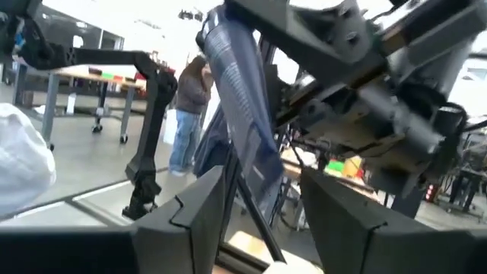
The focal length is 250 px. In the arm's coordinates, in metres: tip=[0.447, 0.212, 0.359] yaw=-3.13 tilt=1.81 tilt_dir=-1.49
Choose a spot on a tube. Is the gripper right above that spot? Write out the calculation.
Tube: pixel (237, 106)
Spot straight below the gripper: (266, 177)
Offset right in the picture ≈ -0.021 m
Offset up in the picture ≈ 0.018 m
Picture right, in the arm's axes = (cos(yaw), sin(yaw)) = (cos(-3.13), sin(-3.13)) = (-1.000, -0.012)
Picture up, in the arm's axes = (-sin(yaw), cos(yaw)) = (0.012, -1.000)
Move = offset right * picture right + offset up * picture up = -0.021 * (-1.000, -0.012) + 0.018 * (0.012, -1.000) = (0.021, -0.018) m
Goal = tip + move = (0.447, 0.212) + (0.021, -0.018) = (0.468, 0.194) m
Distance to move = sqrt(0.021^2 + (-0.018)^2) = 0.028 m
Lined up (within 0.02 m)? 0.028 >= 0.02, so no
